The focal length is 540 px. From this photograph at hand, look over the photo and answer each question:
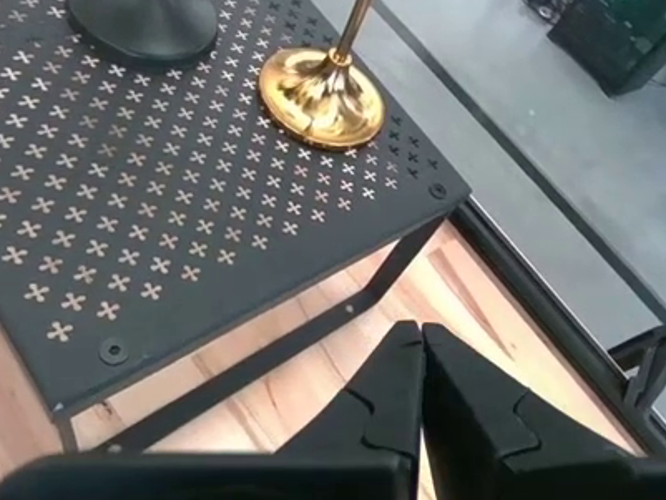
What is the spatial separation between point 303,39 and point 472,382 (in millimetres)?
256

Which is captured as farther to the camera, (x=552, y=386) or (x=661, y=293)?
(x=661, y=293)

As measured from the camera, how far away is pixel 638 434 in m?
0.400

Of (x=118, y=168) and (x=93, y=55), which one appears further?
(x=93, y=55)

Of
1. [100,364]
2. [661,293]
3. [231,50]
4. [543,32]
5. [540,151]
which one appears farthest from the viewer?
[543,32]

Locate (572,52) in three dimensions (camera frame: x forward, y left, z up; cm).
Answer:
(267.1, -122.1, 100.8)

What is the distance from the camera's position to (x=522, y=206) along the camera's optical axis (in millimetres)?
1841

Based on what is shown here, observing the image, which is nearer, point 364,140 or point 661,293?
point 364,140

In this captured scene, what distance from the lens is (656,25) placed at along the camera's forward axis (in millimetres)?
2412

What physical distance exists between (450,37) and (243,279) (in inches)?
91.98

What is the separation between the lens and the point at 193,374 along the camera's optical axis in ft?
1.042

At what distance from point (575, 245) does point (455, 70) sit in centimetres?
85.1

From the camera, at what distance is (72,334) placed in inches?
6.88

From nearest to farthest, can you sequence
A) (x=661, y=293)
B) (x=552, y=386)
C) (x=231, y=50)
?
(x=231, y=50) → (x=552, y=386) → (x=661, y=293)

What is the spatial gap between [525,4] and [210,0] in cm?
290.7

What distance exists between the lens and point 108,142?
217 millimetres

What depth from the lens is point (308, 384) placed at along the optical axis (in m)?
0.338

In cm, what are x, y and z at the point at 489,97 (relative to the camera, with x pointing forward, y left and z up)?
(214.4, -63.2, 61.7)

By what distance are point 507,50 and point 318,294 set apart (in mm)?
2363

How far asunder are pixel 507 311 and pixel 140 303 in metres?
0.322

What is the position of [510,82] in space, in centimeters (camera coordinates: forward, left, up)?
(225.6, -75.9, 71.5)

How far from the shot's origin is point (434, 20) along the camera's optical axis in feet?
7.569

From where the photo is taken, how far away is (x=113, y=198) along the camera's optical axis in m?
0.205
